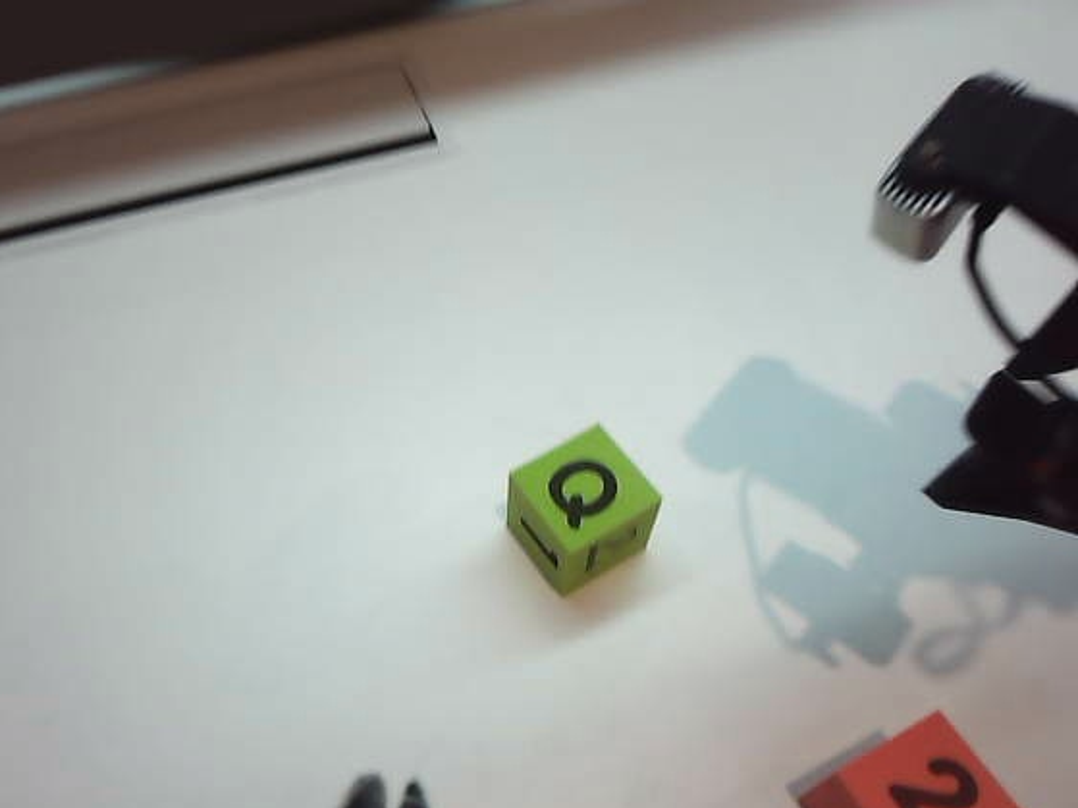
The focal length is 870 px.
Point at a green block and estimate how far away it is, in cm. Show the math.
Pixel: (583, 506)
Edge pixels: (520, 543), (640, 473)
Apparent span = sqrt((640 - 520)^2 + (543 - 473)^2) = 139 px
Physical span: about 6.9 cm
Depth = focal length * physical span / apparent span = 870 * 6.9 / 139 = 43.2 cm
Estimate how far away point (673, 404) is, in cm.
48.8
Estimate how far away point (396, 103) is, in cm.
64.0
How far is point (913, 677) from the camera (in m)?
0.40
